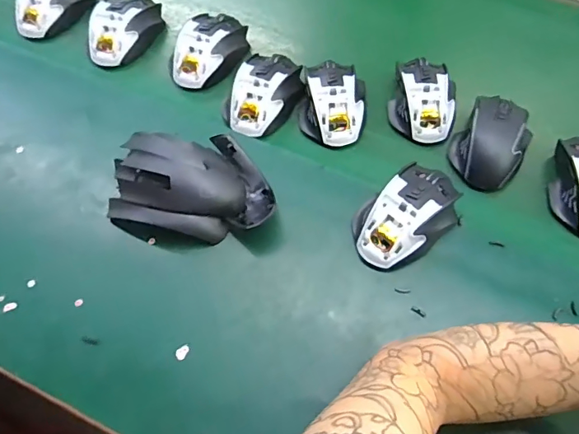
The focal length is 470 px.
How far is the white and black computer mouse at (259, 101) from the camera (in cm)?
52.7
